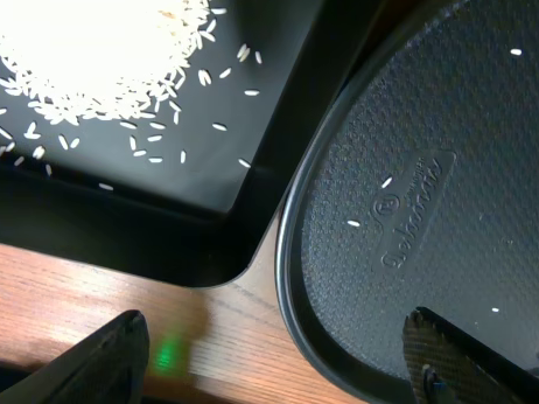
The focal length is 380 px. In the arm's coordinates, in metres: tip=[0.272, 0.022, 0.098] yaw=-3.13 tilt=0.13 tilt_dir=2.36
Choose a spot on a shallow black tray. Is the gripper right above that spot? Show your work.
Shallow black tray: at (172, 229)
Spot straight below the gripper: (256, 150)
Gap right in the image: about -0.045 m
Gap up in the image: about -0.042 m
Image right, in the arm's axes = (cos(yaw), sin(yaw)) = (cos(-3.13), sin(-3.13)) = (-1.000, -0.012)
Image up, in the arm's axes = (-sin(yaw), cos(yaw)) = (0.012, -1.000)
Move = gap right * image right + gap up * image up = -0.045 * (-1.000, -0.012) + (-0.042) * (0.012, -1.000) = (0.044, 0.043) m
Goal = tip + move = (0.272, 0.022) + (0.044, 0.043) = (0.316, 0.065) m
Length of the move = sqrt(0.044^2 + 0.043^2) = 0.062 m
Lined up (within 0.02 m)? 0.062 >= 0.02, so no
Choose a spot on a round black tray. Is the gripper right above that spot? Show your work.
Round black tray: at (519, 127)
Spot straight below the gripper: (256, 150)
Gap right in the image: about 0.133 m
Gap up in the image: about 0.009 m
Image right, in the arm's axes = (cos(yaw), sin(yaw)) = (cos(-3.13), sin(-3.13)) = (-1.000, -0.012)
Image up, in the arm's axes = (-sin(yaw), cos(yaw)) = (0.012, -1.000)
Move = gap right * image right + gap up * image up = 0.133 * (-1.000, -0.012) + 0.009 * (0.012, -1.000) = (-0.133, -0.011) m
Goal = tip + move = (0.272, 0.022) + (-0.133, -0.011) = (0.139, 0.011) m
Length of the move = sqrt((-0.133)^2 + (-0.011)^2) = 0.133 m
Lined up (within 0.02 m)? 0.133 >= 0.02, so no
